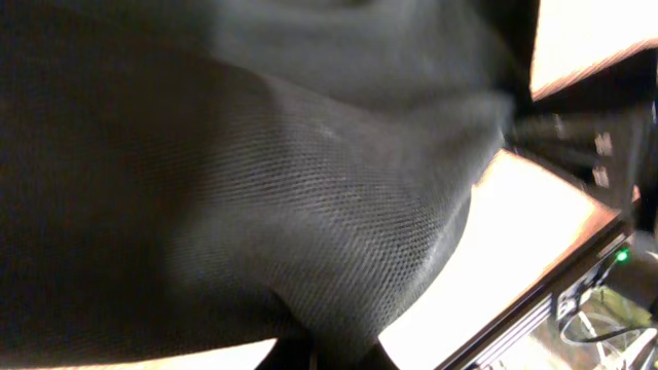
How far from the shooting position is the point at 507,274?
37.3cm

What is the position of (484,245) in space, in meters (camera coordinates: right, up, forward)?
(0.148, -0.057, 0.320)

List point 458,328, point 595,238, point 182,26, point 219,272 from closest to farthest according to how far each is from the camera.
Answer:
point 219,272 → point 182,26 → point 458,328 → point 595,238

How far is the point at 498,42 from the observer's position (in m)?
0.187

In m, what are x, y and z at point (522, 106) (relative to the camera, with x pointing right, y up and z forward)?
(0.107, 0.044, 0.184)

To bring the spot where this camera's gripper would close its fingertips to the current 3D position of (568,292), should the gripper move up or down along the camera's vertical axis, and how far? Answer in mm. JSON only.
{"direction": "down", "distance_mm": 103}

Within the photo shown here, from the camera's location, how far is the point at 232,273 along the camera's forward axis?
10.0cm

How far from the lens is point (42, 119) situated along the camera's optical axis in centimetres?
10.7

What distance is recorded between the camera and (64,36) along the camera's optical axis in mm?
112

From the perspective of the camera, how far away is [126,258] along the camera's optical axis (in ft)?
0.351

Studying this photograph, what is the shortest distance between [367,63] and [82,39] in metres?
0.121

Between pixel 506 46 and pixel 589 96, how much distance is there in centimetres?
5.5

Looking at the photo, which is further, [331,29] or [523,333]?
[523,333]

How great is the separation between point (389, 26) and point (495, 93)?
0.230 ft

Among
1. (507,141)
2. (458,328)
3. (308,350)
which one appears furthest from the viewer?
(458,328)

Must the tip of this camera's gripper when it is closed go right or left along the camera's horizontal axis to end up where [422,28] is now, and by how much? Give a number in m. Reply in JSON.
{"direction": "right", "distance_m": 0.049}

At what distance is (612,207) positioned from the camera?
6.37 inches

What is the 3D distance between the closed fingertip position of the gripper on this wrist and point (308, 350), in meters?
0.034

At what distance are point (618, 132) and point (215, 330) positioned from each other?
17.2 centimetres

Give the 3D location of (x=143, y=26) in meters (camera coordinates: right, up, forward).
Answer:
(-0.069, 0.059, 0.122)

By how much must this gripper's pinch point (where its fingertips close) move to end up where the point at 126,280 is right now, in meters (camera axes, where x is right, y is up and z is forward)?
(-0.064, 0.004, 0.010)

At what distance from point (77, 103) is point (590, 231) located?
0.525 metres

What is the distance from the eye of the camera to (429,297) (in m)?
0.318

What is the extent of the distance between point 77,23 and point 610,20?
33.8 cm

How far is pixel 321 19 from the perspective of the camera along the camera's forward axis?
0.155 m

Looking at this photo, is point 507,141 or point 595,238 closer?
point 507,141

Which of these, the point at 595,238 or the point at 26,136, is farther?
the point at 595,238
